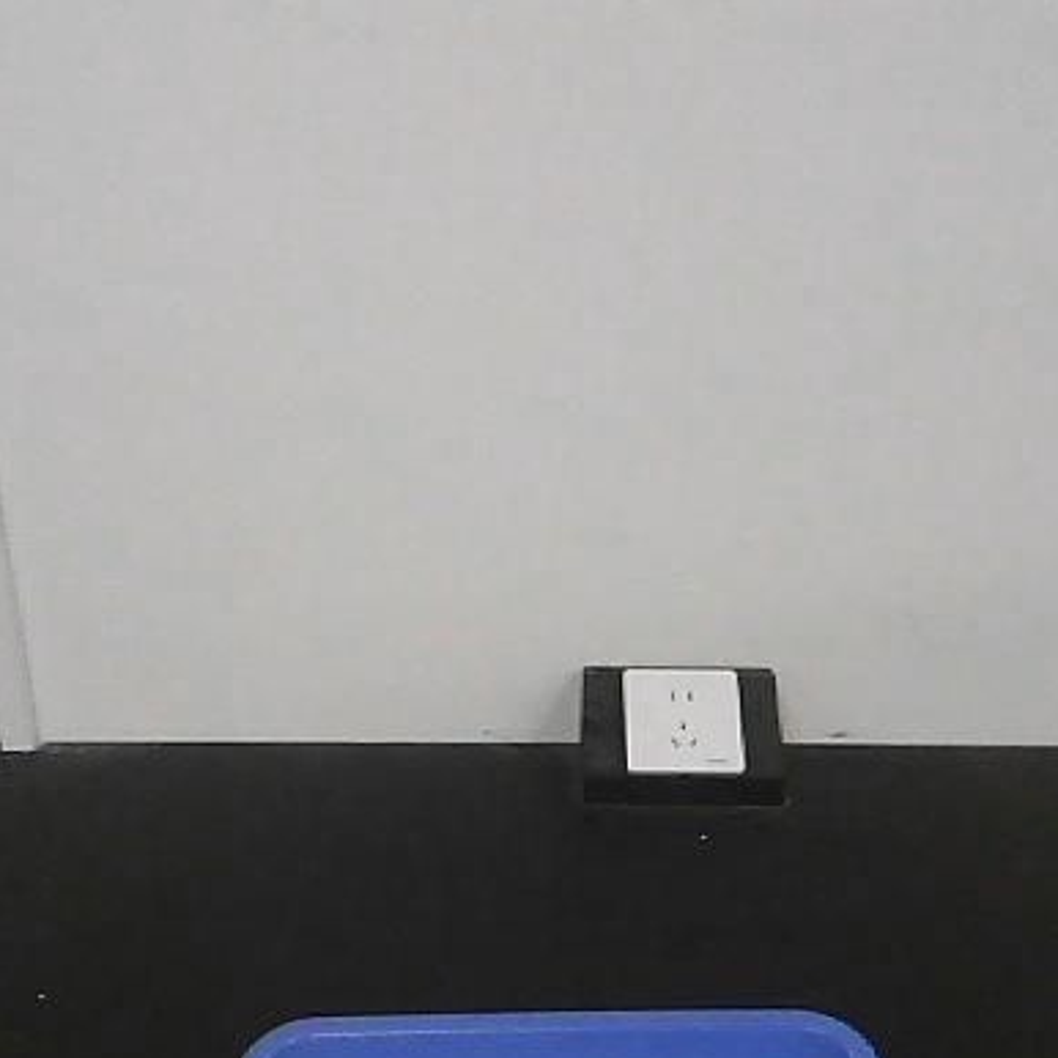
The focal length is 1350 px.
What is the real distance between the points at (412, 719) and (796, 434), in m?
0.364
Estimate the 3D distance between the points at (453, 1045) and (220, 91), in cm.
61.2
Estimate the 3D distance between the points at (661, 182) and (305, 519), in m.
0.342
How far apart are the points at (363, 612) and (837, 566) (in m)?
0.355
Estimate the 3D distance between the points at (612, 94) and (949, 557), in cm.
40.6
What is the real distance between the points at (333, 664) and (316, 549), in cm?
9.6
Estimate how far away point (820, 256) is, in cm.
90.6
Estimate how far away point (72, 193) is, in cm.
89.7
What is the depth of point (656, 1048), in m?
0.726
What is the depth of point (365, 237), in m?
0.901
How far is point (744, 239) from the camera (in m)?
0.902
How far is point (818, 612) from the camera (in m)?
1.009
